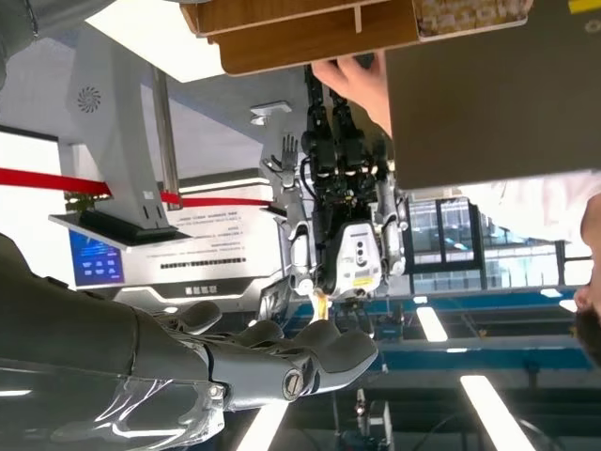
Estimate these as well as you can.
### Which has the larger distance to the camera, point (425, 186) or point (330, 306)?
Options: point (330, 306) | point (425, 186)
point (330, 306)

### point (341, 313) or point (476, 89) nearer to camera
Options: point (476, 89) | point (341, 313)
point (476, 89)

### Which is further off, point (554, 119) or point (287, 129)?
Options: point (554, 119) | point (287, 129)
point (287, 129)

### Estimate the distance between the camera and point (417, 110).
Options: 0.35m | 0.18m
0.35m

